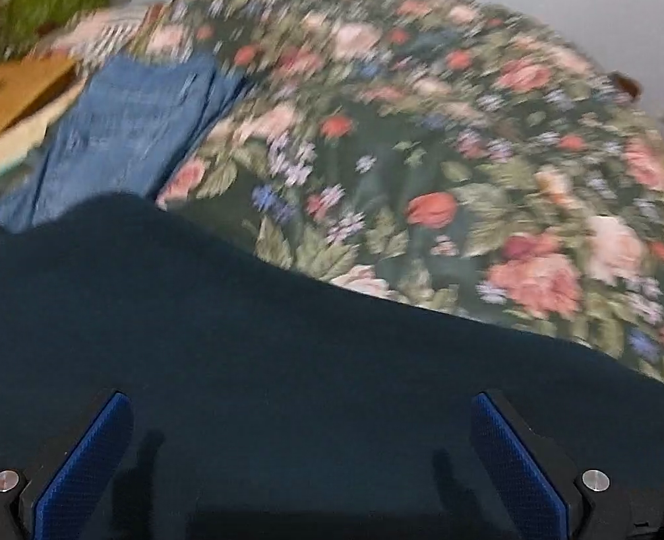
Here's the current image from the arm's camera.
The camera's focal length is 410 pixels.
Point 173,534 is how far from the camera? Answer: About 10.7 centimetres.
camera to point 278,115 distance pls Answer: 27.5 centimetres.
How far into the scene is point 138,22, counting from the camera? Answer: 71.4 centimetres from the camera.
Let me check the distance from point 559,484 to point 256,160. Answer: About 22.6 centimetres, straight-line.
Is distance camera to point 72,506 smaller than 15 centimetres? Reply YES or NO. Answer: YES
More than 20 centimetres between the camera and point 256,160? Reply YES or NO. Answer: YES
